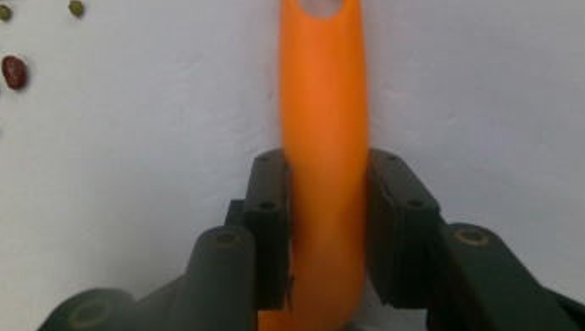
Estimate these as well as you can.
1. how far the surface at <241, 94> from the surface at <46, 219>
7.2 centimeters
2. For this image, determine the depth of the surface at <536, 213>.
10.6 centimeters
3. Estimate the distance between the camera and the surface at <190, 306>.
5.3 centimeters
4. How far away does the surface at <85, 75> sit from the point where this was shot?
12.1 centimeters
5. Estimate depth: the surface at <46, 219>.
11.4 centimeters
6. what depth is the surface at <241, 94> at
11.7 centimeters
